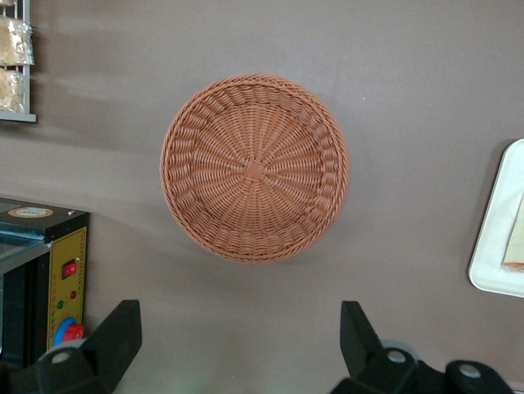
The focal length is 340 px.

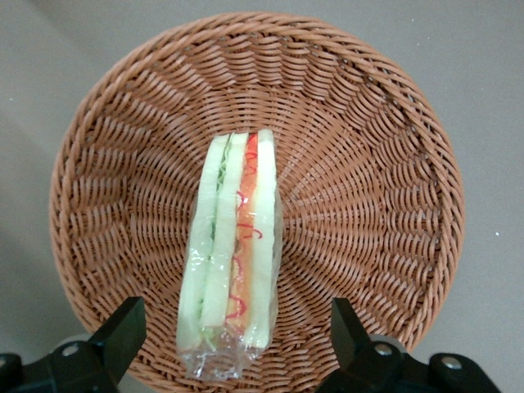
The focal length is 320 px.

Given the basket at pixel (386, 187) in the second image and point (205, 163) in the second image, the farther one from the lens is the basket at pixel (386, 187) in the second image.
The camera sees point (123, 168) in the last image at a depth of 0.257m.
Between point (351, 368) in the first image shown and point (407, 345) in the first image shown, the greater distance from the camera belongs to point (407, 345) in the first image shown.
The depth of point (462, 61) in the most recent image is 0.255m.
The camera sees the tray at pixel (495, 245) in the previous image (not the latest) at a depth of 0.571m.
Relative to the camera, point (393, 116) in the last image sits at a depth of 0.218m.
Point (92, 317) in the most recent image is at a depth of 0.236m.
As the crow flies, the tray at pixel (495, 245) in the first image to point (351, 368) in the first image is 0.576m.
